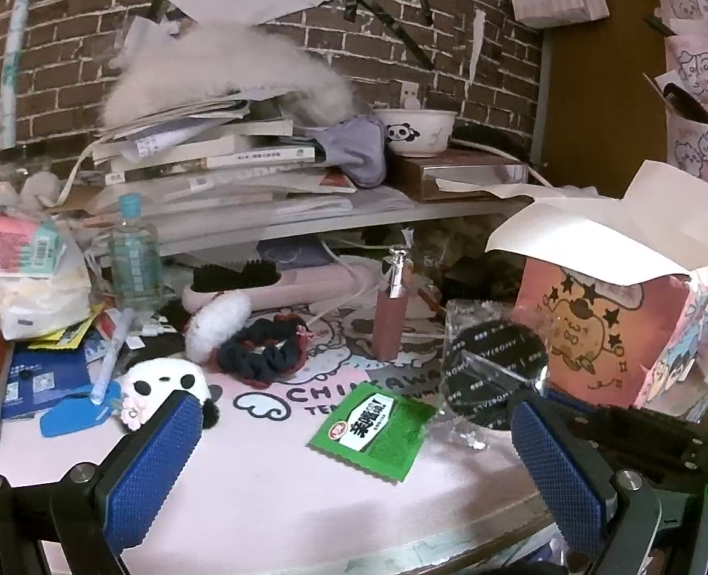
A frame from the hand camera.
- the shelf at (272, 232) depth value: 14.6 in.
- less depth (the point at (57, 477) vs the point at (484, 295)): The point at (57, 477).
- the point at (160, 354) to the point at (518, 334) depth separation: 2.4 in.
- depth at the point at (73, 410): 7.7 in.
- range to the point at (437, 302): 15.5 in.
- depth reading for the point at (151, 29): 17.7 in.
